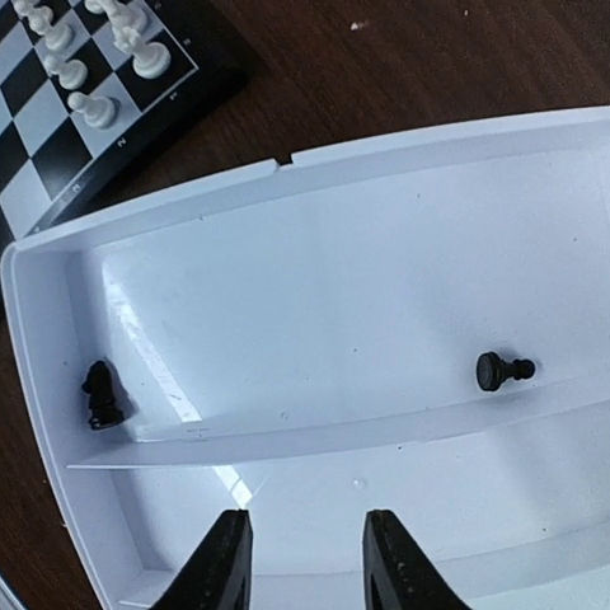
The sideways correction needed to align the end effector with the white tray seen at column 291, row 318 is 0.5 cm to the left.
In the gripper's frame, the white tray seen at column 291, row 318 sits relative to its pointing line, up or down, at 0.9 cm up.
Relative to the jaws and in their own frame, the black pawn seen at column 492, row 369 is 7.2 cm to the right, 0.1 cm up and 6.9 cm forward.
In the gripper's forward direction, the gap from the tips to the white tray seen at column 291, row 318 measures 9.8 cm.
